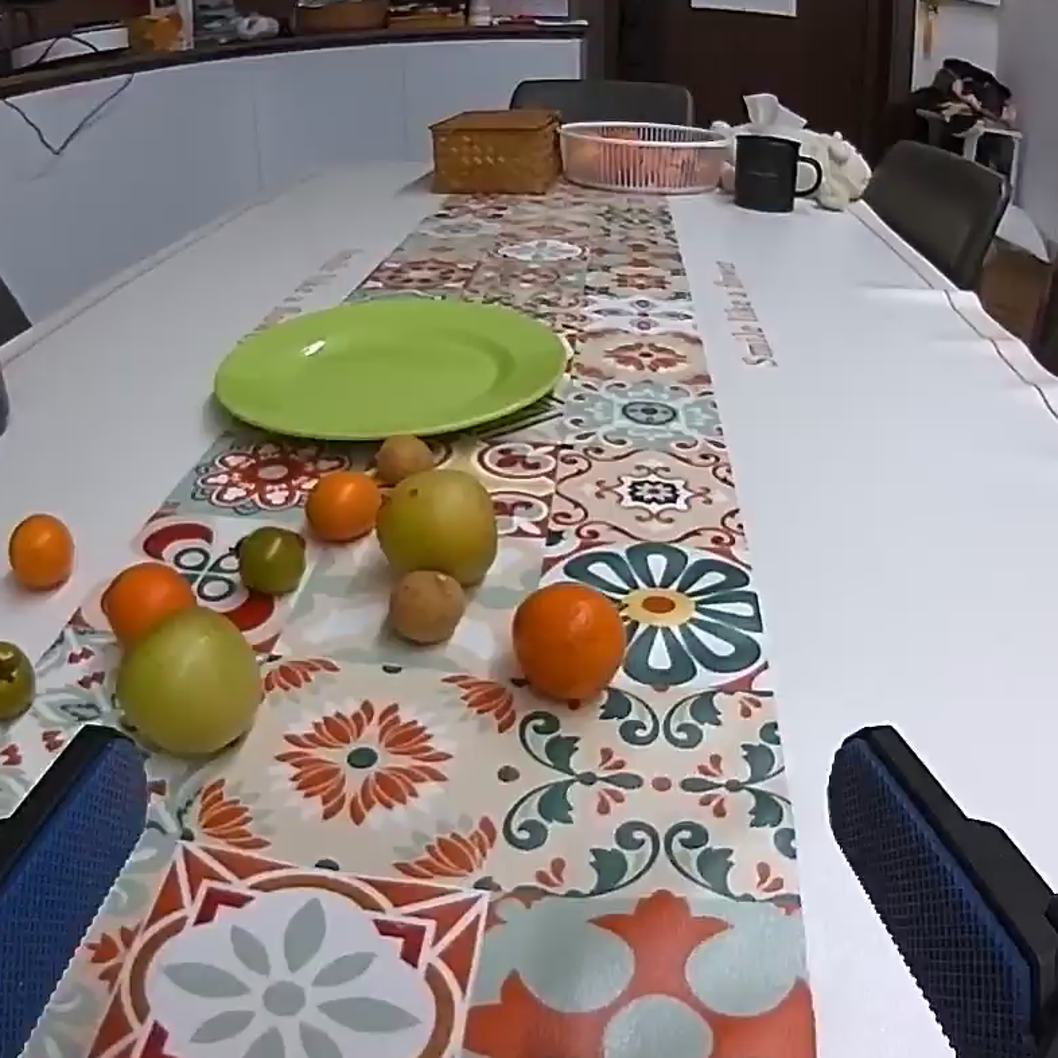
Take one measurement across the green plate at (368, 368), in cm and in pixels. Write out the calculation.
Physical size ≈ 21.9 cm
Opposite edges: (215, 382), (565, 353)
Apparent size = √((565 − 215)² + (382 − 353)²) = 351 px
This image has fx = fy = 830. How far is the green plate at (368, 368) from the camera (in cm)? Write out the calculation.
Distance = focal length × physical size / apparent size = 830 × 21.9 / 351 = 51.8 cm
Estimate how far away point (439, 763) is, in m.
0.26
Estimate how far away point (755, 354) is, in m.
0.57
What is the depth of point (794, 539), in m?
0.37
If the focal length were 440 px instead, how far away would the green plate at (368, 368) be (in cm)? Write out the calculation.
Distance = focal length × physical size / apparent size = 440 × 21.9 / 351 = 27.5 cm
